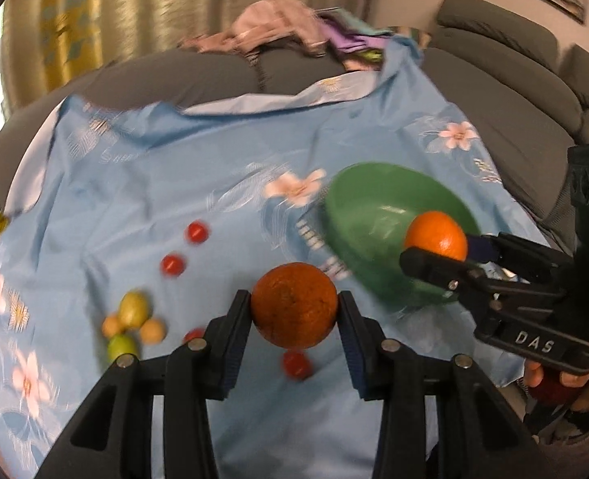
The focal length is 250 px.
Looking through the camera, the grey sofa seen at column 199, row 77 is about 45.6 cm away.
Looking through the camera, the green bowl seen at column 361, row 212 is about 34.8 cm away.
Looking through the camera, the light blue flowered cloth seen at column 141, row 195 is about 32.9 cm away.
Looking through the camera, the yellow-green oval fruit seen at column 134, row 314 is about 21.0 cm away.
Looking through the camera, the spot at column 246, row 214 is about 33.8 cm away.
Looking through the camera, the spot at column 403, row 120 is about 62.3 cm away.
